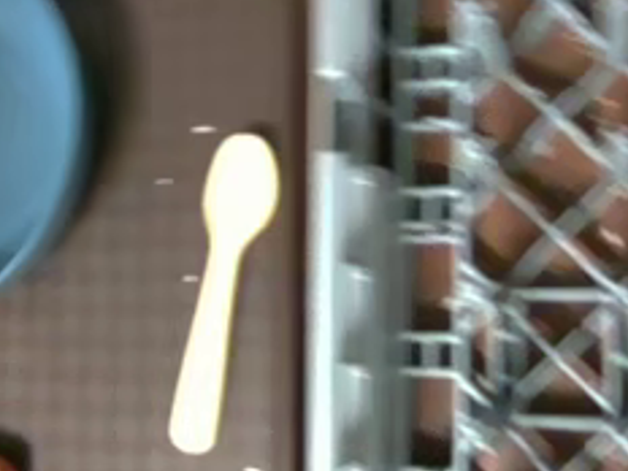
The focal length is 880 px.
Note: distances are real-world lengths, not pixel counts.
The direct distance between pixel <239, 369> and pixel <128, 123> works out to 15 centimetres.
From the viewpoint of this photo, pixel <128, 123> is 48 centimetres away.
Looking through the camera, pixel <312, 112> is about 44 centimetres away.
The 3D distance between pixel <312, 112> and pixel <323, 204> comes to 12 centimetres.
The depth of pixel <239, 212> is 44 centimetres.
